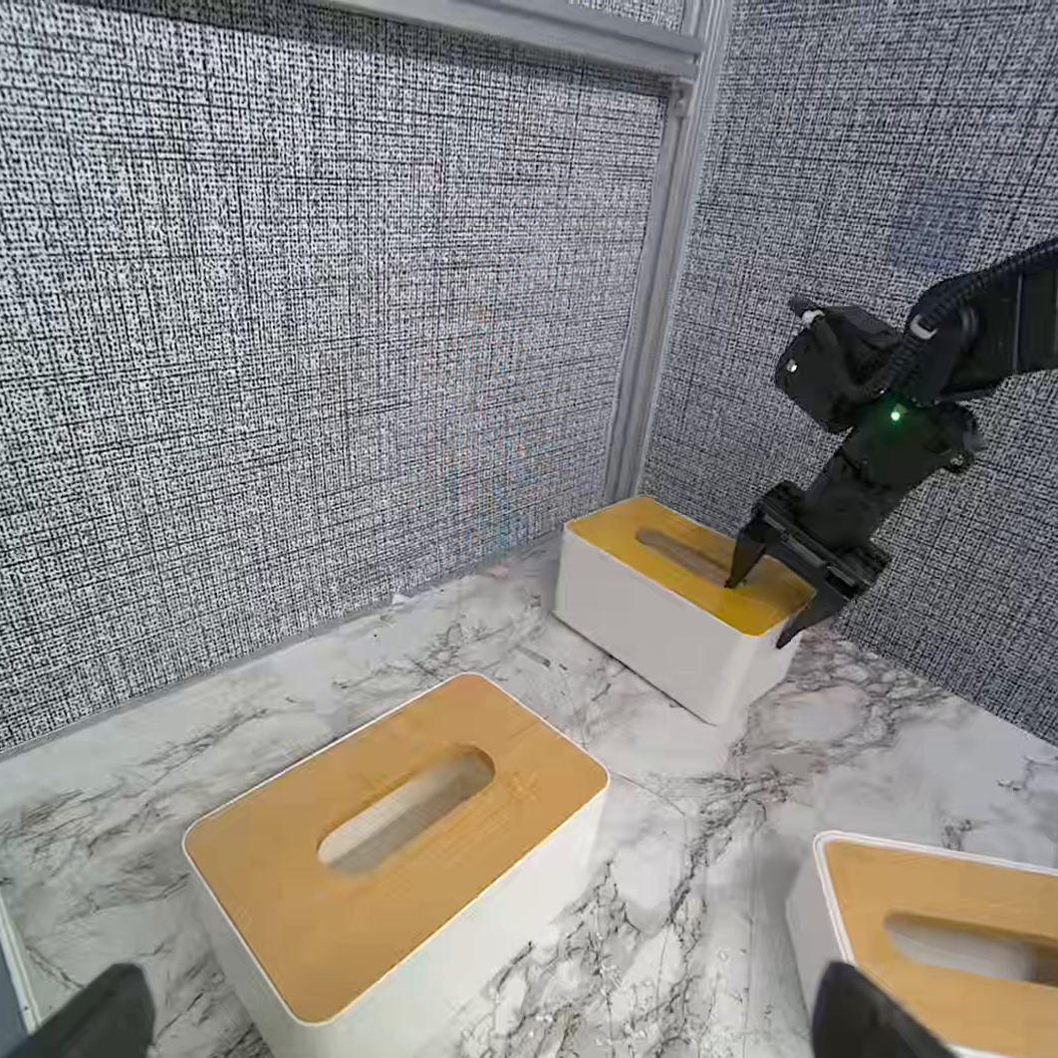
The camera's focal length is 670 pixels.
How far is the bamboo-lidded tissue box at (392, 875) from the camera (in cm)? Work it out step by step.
Real span ≈ 15.3 cm
Edges: (285, 770), (492, 974)
Span in the image = √((492 − 285)² + (974 − 770)²) = 291 px
Distance from the camera = focal length × real span ÷ span in the image = 670 × 15.3 ÷ 291 = 35.2 cm
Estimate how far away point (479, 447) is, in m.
0.756
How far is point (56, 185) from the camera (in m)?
0.422
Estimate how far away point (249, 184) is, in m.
0.493
